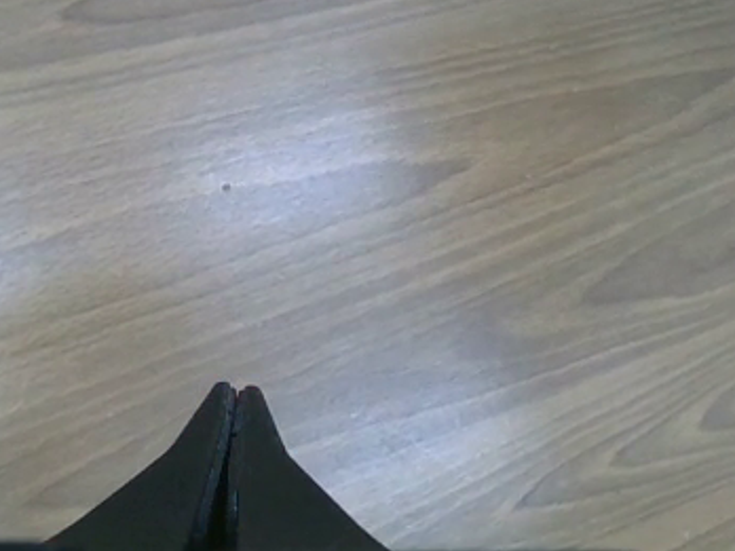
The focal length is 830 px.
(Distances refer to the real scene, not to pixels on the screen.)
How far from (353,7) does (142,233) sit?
112 mm

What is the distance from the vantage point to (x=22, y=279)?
25.2 cm

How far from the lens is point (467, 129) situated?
1.038 ft

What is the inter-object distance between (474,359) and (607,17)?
0.483 feet

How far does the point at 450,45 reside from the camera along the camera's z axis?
315 mm

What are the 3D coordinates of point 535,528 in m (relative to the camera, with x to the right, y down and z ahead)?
(0.064, 0.097, 0.323)

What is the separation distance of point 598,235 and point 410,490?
0.125m

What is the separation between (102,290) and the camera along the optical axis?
262 millimetres

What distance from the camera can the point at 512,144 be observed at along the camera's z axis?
32.4 centimetres

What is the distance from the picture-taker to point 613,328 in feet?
1.114

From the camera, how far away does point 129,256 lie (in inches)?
10.47

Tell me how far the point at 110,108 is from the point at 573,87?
0.587ft

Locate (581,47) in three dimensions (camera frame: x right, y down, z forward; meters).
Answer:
(0.083, -0.089, 0.338)

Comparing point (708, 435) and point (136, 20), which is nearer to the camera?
point (136, 20)

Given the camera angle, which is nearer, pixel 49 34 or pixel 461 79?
pixel 49 34

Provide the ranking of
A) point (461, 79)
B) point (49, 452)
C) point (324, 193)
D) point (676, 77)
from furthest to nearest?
point (676, 77), point (461, 79), point (324, 193), point (49, 452)

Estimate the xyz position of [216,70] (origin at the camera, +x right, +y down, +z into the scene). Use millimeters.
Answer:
(-52, -70, 279)

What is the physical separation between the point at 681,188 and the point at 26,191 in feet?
0.840

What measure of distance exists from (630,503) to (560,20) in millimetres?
193

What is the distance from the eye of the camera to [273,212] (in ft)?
0.937

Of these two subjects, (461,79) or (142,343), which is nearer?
(142,343)

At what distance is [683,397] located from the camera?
352 mm

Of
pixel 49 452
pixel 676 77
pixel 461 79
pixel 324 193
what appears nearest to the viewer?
pixel 49 452
